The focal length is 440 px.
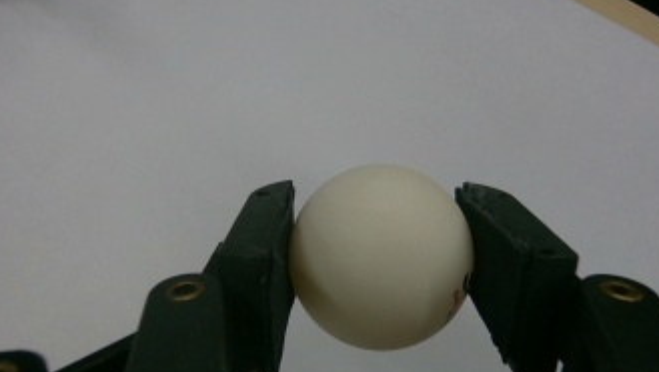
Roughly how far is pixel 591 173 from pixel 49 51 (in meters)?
0.32

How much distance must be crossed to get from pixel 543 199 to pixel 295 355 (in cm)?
15.4

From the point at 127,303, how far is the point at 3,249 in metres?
0.06

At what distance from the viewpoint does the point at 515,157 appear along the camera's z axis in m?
0.24

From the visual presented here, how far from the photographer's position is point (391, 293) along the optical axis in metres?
0.08

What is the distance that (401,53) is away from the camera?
0.28 metres

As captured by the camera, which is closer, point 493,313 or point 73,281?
point 493,313

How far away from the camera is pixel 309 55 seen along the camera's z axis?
272mm

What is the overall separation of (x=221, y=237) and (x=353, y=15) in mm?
185

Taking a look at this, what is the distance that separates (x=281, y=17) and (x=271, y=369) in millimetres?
258

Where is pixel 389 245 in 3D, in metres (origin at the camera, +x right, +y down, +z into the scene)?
(0.011, 0.011, 0.080)

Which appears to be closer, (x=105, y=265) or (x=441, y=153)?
(x=105, y=265)

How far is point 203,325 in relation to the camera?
0.201 ft

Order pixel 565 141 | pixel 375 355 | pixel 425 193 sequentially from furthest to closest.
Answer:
pixel 565 141 → pixel 375 355 → pixel 425 193

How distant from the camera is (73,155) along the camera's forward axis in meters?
0.21

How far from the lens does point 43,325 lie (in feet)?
0.56

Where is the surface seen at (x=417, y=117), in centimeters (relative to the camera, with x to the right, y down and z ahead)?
(5.2, -4.0, 25.4)

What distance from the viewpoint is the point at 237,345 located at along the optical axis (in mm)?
75

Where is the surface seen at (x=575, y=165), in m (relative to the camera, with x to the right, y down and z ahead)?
(0.143, -0.012, 0.247)

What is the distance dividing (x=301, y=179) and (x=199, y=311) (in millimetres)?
159

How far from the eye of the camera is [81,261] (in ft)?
0.61

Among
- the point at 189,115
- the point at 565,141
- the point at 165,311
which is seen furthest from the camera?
the point at 565,141

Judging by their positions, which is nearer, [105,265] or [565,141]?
[105,265]
